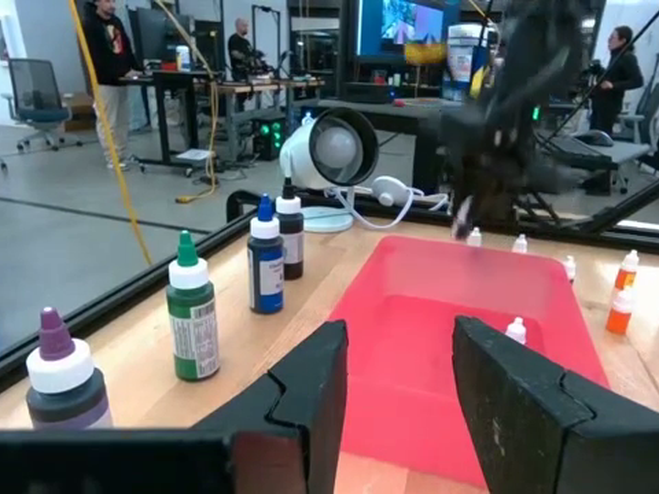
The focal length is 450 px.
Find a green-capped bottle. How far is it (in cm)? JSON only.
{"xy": [191, 288], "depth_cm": 31.9}
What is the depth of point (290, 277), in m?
0.517
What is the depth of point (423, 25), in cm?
129.0
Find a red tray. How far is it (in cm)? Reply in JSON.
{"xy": [426, 281], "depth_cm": 47.1}
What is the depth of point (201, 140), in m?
3.777
